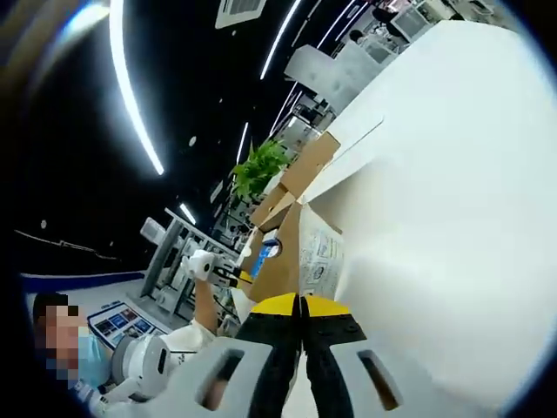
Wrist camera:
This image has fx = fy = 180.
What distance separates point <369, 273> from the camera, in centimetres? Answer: 18 cm.
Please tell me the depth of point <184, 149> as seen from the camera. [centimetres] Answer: 291 cm.
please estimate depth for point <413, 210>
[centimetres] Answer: 16 cm.
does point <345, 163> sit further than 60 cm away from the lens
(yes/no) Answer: No.
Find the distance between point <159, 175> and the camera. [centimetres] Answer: 255 cm.
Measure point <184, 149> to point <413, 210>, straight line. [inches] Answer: 147 in.
